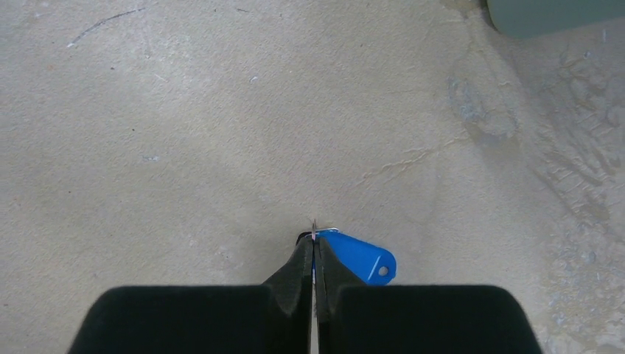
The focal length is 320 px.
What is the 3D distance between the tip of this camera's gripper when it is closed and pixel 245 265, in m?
0.039

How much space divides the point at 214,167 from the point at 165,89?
0.131 ft

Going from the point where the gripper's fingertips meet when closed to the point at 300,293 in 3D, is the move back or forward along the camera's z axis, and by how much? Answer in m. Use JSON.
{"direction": "back", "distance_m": 0.067}

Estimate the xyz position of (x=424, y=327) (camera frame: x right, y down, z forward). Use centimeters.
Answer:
(1.0, 1.4, 3.1)

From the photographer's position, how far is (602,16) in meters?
0.106

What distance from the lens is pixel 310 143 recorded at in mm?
153

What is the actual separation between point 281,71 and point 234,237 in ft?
0.268

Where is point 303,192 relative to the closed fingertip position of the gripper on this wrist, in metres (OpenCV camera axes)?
(-0.005, -0.021, 0.008)

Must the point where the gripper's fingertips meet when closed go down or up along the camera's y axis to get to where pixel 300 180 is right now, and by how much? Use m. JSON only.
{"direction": "up", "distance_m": 0.027}

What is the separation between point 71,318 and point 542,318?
255 millimetres

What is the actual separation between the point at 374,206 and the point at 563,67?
122 mm

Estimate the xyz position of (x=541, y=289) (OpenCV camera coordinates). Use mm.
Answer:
(130, 63, 185)

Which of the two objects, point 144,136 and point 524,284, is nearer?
point 144,136

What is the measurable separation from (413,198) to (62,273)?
17.3cm

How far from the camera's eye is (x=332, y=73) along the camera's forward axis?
0.491 feet

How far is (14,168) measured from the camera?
0.453ft

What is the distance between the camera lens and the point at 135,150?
0.143 meters

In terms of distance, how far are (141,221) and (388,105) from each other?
0.130 meters

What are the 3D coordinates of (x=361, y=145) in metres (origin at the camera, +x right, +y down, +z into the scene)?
(0.021, -0.017, 0.157)

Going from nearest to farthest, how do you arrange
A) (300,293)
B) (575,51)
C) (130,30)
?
(300,293), (130,30), (575,51)

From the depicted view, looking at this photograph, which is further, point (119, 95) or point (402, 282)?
point (402, 282)

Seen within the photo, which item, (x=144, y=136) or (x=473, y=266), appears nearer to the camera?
(x=144, y=136)

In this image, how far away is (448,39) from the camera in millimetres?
154

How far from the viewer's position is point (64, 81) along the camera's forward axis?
135 millimetres

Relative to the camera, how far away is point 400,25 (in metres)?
0.150

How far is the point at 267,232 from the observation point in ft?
0.516

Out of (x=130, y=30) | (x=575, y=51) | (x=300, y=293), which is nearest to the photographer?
(x=300, y=293)
